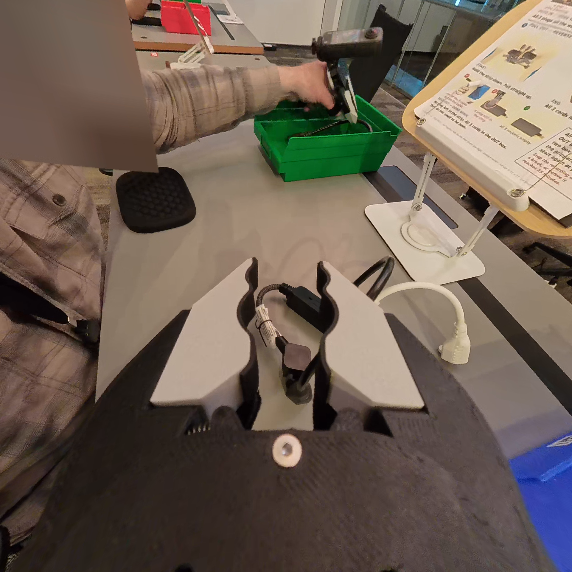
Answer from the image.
the flat plug located at (295,356) distance from the small black power strip located at (304,301) (centimeters)	8
camera proximity the green bin located at (328,155) vs the tilted instruction board located at (501,102)	tilted instruction board
farther-by the spot at pixel (443,116) vs the flat plug located at (295,356) (centimeters)	10
depth at the spot at pixel (181,167) (centimeters)	55
